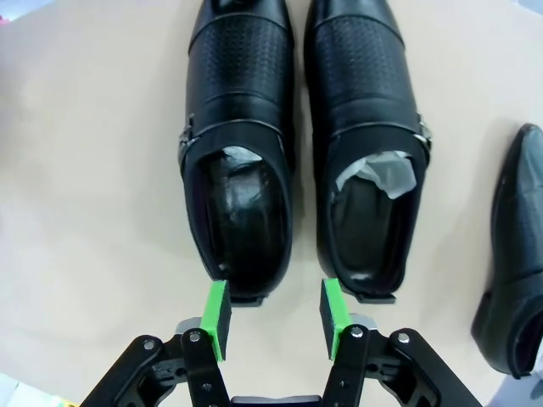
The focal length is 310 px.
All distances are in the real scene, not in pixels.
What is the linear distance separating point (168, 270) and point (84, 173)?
0.134 meters

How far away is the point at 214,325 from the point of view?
0.110 meters

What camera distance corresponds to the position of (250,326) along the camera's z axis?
1.035 ft

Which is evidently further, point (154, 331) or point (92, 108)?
point (154, 331)

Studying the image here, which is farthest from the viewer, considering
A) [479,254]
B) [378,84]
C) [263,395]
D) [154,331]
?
[263,395]

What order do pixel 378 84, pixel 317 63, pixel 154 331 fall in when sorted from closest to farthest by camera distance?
pixel 378 84, pixel 317 63, pixel 154 331

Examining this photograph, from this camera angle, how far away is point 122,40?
0.781 ft

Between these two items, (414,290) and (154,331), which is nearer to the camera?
(414,290)

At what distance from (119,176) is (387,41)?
0.264 metres

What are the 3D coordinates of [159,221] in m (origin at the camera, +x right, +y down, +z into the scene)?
(-0.109, 0.011, 0.286)

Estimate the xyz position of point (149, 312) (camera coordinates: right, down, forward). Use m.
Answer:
(-0.137, 0.115, 0.316)

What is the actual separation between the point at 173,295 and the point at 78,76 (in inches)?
9.85

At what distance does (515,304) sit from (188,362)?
0.307 metres

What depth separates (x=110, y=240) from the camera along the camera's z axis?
29.4 centimetres

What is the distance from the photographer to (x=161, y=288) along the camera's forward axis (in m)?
0.306

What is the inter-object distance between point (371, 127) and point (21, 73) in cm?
37.0

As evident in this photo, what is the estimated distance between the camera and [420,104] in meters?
0.250

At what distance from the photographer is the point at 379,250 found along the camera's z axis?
22.3cm

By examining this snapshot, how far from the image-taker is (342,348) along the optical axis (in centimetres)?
9.5

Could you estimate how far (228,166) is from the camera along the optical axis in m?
0.178

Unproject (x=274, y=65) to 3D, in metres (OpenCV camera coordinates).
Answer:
(0.002, -0.099, 0.196)

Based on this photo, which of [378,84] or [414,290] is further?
[414,290]

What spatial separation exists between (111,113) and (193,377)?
0.855ft
